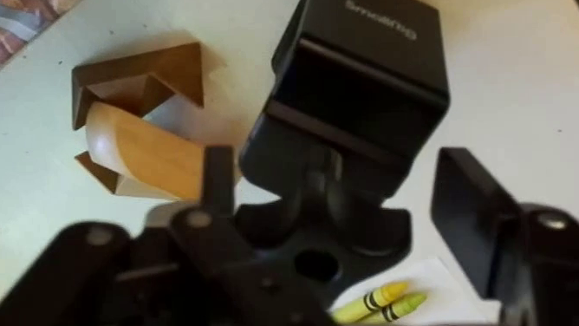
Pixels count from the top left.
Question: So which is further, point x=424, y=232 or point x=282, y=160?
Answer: Point x=424, y=232.

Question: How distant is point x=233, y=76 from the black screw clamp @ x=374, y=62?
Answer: 3.9 in.

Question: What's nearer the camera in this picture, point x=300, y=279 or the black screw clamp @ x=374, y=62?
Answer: Point x=300, y=279.

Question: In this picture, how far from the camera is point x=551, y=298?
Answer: 3.9 in.

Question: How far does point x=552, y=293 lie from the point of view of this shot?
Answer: 4.0 in.

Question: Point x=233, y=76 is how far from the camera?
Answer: 10.4 in.

